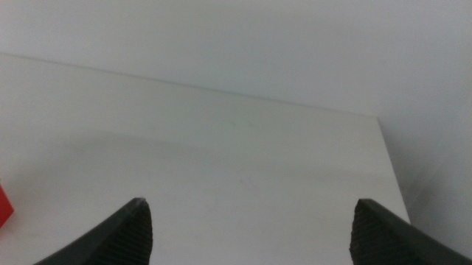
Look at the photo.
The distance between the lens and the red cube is 36.8 centimetres.
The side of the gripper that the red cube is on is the left.
